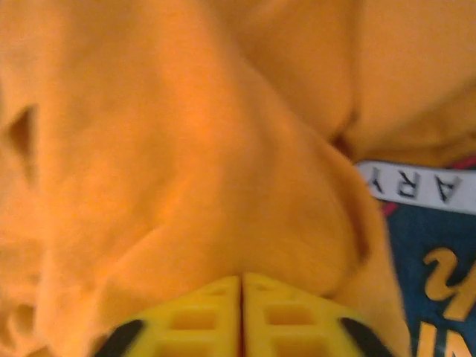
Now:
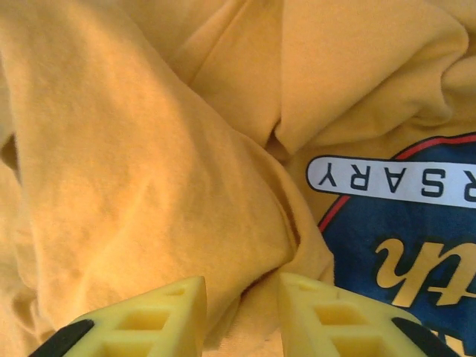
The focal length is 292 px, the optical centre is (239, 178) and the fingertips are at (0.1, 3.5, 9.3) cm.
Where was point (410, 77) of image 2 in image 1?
out of view
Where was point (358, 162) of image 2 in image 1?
[407, 169]
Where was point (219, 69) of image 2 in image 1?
[289, 51]
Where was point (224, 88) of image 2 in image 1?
[292, 75]
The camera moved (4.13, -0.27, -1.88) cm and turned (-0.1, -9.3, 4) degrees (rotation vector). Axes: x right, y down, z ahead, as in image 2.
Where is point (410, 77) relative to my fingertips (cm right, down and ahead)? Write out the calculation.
Match in image 1: out of view, so can't triangulate
Depth by eye ≈ 10.4 cm
Right of the camera ≈ 6.2 cm
Down from the camera ≈ -3.7 cm
Offset = (right, down, depth) - fingertips = (6.2, -3.7, 10.4) - (0.1, 3.5, 9.3) = (6.1, -7.2, 1.1) cm
Is that point where the fingertips would close? no
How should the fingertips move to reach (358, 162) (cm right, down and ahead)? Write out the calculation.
Match in image 1: (407, 169)
Lens distortion: small
With the camera's turn undone = (407, 169) rotated by (0.1, 9.3, -4) degrees = (476, 153)
Shift in x = 476 - 358 = 118 px
Pixels from centre = 476 - 239 = 237 px
Depth = (focal length × move right - pixels from centre × move ahead) / shift = (292 × 4.13 - 237 × (-1.88)) / 118 = (1205.96 - (-445.56)) / 118 = 1651.52 / 118 = 14.0 cm
Right of the camera = (x - centre x) × depth / focal length = (358 - 239) × 14.0 / 292 = 5.7 cm
Down from the camera = (y - centre y) × depth / focal length = (162 - 178) × 14.0 / 292 = -0.8 cm
Offset = (right, down, depth) - fingertips = (5.7, -0.8, 14.0) - (0.1, 3.5, 9.3) = (5.6, -4.3, 4.7) cm
Is that point where the fingertips would close? no
